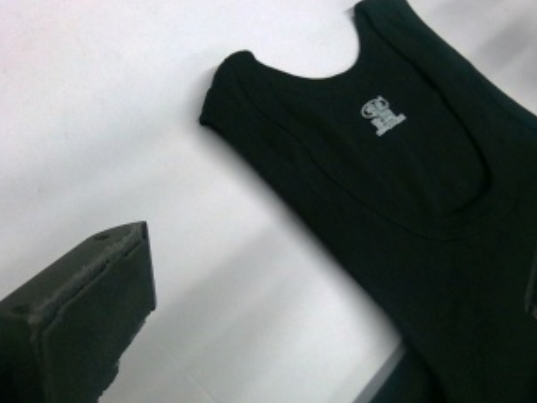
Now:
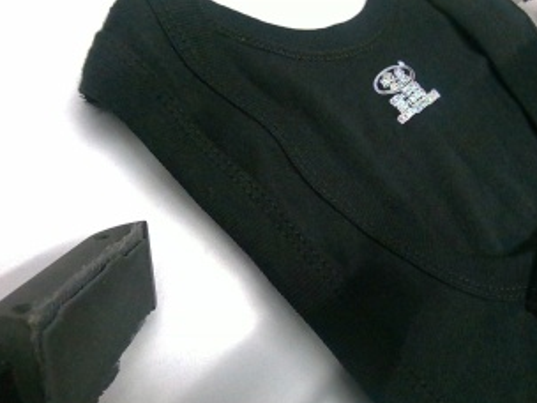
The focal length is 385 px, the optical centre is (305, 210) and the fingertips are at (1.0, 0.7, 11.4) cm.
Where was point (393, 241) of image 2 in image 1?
[371, 203]
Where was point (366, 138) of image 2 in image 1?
[356, 145]
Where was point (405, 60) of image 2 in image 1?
[383, 95]
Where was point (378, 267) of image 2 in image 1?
[362, 216]
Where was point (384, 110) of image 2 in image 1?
[367, 127]
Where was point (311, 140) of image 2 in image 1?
[323, 145]
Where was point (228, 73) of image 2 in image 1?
[275, 107]
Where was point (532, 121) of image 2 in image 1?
[469, 133]
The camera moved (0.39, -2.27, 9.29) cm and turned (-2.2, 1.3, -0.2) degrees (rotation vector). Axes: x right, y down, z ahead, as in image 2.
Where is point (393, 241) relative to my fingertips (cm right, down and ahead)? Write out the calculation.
Same point in image 1: (371, 203)
Lens distortion: small
Without the rotation = (371, 203) rotated by (2.2, -1.3, 0.2) degrees = (362, 188)
Parallax in y = 188 - 241 = -53 px
Pixels from centre = 188 - 210 = -22 px
Depth = (focal length * move down - pixels from centre * move ahead) / parallax = (385 * (-2.27) - (-22) * 9.29) / (-53) = (-873.95 - (-204.38)) / (-53) = -669.57 / (-53) = 12.6 cm
Right of the camera = (x - centre x) * depth / focal length = (393 - 305) * 12.6 / 385 = 2.9 cm
Down from the camera = (y - centre y) * depth / focal length = (241 - 210) * 12.6 / 385 = 1.0 cm
From the fingertips = (right, down, depth) - fingertips = (2.9, 1.0, 12.6) - (1.0, 0.7, 11.4) = (1.9, 0.3, 1.2) cm
Would closing now pinch that exact spot? maybe
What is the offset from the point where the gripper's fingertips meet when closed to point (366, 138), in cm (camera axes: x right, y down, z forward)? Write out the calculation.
Same point in image 1: (356, 145)
Lens distortion: small
Without the rotation = (356, 145) rotated by (2.2, -1.3, 0.2) degrees = (348, 130)
Parallax in x = 348 - 366 = -18 px
Pixels from centre = 348 - 305 = 43 px
Depth = (focal length * move right - pixels from centre * move ahead) / parallax = (385 * 0.39 - 43 * 9.29) / (-18) = (150.15 - 399.47) / (-18) = -249.32 / (-18) = 13.9 cm
Right of the camera = (x - centre x) * depth / focal length = (366 - 305) * 13.9 / 385 = 2.2 cm
Down from the camera = (y - centre y) * depth / focal length = (138 - 210) * 13.9 / 385 = -2.6 cm
From the fingertips = (right, down, depth) - fingertips = (2.2, -2.6, 13.9) - (1.0, 0.7, 11.4) = (1.2, -3.3, 2.5) cm
Would closing now pinch that exact spot? no
